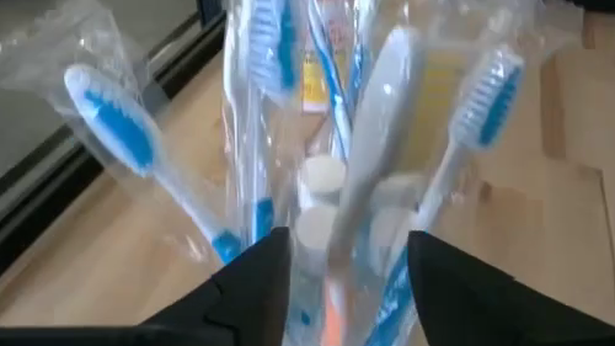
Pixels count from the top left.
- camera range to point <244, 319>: 0.063 meters
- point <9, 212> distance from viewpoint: 0.303 meters
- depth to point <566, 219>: 0.286 meters
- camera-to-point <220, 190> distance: 0.323 meters
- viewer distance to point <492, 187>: 0.306 meters
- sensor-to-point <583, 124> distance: 0.353 meters
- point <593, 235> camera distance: 0.276 meters
